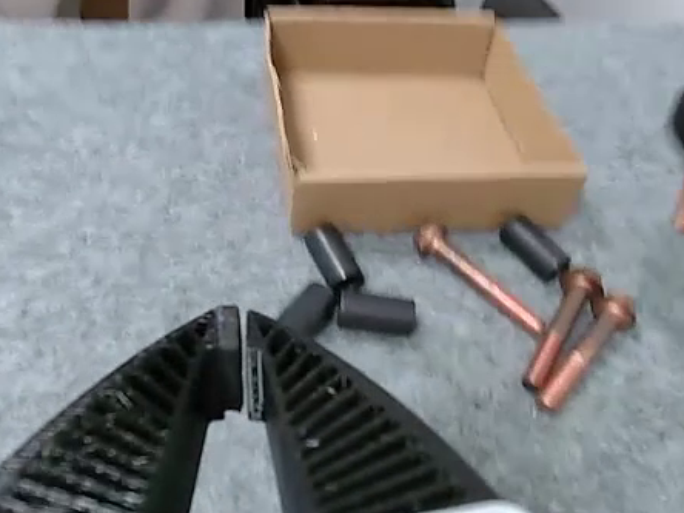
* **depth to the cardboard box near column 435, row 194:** 0.354 meters
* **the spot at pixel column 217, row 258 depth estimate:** 0.343 meters
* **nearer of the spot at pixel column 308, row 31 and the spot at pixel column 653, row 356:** the spot at pixel column 653, row 356
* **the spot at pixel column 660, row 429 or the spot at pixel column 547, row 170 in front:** the spot at pixel column 660, row 429
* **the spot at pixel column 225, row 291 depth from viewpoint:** 0.330 meters
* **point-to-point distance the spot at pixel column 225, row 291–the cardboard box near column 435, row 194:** 0.115 meters
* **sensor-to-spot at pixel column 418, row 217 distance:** 0.362 meters
